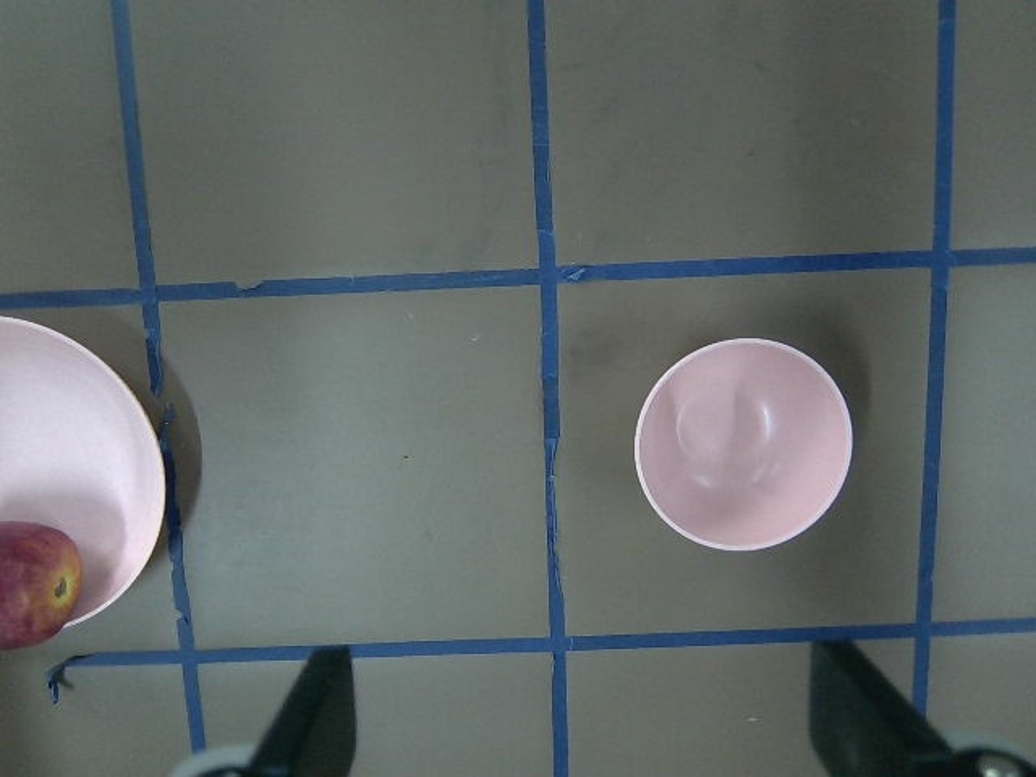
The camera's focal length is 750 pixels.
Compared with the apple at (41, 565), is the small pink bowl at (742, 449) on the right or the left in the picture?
Right.
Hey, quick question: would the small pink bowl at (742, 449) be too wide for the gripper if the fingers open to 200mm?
No.
